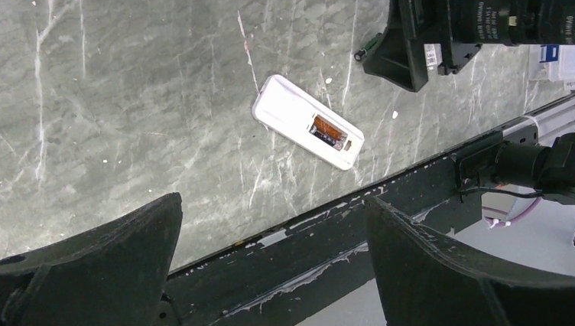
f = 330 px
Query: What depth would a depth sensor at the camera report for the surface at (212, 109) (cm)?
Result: 30.9 cm
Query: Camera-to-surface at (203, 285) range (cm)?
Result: 32.7 cm
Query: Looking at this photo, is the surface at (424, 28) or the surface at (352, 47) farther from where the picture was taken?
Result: The surface at (352, 47)
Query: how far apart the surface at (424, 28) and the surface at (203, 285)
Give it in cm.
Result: 31.0 cm
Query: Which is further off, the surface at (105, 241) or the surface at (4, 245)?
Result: The surface at (4, 245)
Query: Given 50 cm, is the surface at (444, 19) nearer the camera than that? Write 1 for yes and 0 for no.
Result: 1
